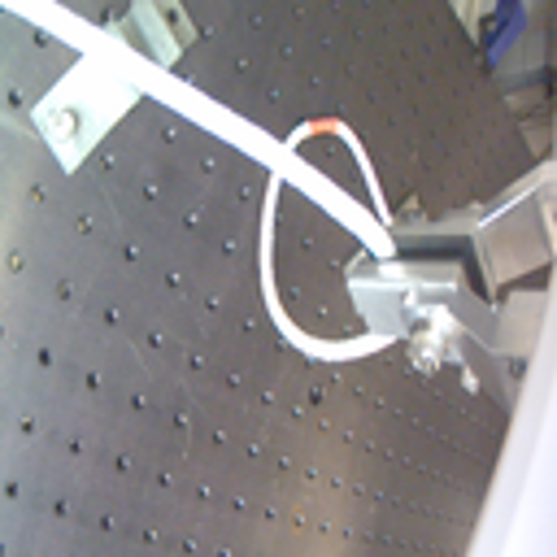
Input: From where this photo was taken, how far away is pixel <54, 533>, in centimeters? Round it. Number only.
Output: 20
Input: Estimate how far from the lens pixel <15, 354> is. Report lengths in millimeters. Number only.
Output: 187
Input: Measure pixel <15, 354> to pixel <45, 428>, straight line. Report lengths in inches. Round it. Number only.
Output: 1
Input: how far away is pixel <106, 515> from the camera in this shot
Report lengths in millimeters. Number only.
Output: 213
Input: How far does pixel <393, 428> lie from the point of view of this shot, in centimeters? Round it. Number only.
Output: 34
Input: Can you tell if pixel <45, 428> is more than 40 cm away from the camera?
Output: nope
